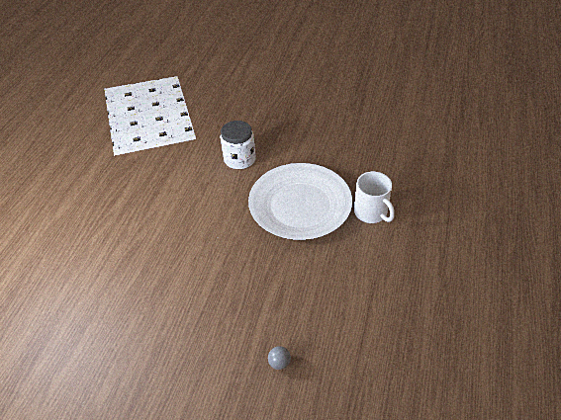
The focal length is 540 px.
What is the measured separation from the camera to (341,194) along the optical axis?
1288 mm

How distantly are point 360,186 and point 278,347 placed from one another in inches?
17.22

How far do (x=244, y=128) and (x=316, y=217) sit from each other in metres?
0.285

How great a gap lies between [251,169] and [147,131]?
32.0 centimetres

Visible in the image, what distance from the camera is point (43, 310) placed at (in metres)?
1.130

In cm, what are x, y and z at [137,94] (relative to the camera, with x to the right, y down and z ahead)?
(-41.0, -33.4, 159.6)

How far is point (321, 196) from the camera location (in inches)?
51.31

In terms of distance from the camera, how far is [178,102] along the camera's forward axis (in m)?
1.567

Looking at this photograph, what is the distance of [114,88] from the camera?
1.617m

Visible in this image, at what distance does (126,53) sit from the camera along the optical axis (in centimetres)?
173.5

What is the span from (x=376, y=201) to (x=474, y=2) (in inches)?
45.71

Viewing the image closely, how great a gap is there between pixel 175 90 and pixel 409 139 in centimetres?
69.3

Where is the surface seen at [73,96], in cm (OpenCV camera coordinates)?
(-58.5, -32.4, 159.7)

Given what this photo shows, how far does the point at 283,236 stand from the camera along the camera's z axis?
1.198 m

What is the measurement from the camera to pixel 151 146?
1445 millimetres

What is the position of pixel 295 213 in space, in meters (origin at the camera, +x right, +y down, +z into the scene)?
(0.036, 0.009, 1.269)

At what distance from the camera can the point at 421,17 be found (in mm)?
1857
